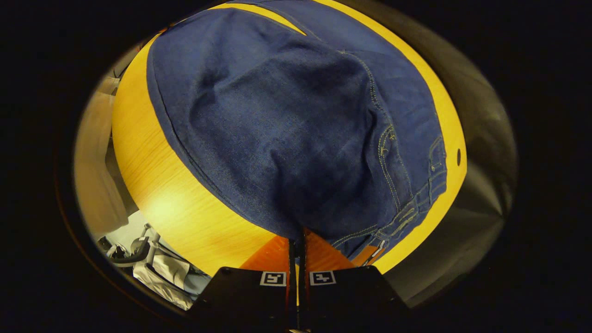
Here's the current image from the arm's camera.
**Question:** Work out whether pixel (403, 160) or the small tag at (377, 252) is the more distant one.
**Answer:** I think the small tag at (377, 252).

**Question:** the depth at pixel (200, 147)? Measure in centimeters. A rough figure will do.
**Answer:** 10 cm, roughly.

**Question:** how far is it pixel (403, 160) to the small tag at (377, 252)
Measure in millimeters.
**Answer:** I'd say 144 mm.

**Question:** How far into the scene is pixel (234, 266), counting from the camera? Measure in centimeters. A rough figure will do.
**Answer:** Approximately 13 cm.

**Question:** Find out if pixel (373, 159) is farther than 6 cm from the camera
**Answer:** Yes

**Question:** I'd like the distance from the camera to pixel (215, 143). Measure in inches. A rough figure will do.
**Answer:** 4 in or so.

